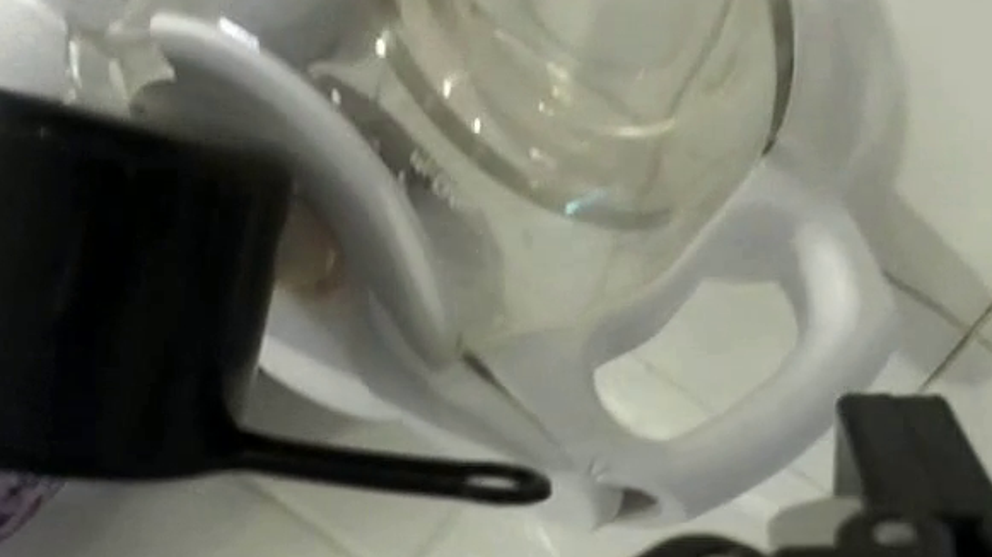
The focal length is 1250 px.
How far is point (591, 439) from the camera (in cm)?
27.9
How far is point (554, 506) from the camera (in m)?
0.284
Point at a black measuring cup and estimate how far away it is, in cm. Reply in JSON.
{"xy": [55, 293], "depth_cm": 20.9}
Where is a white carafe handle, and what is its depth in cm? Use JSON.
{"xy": [830, 328], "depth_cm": 32.4}
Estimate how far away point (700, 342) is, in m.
0.447
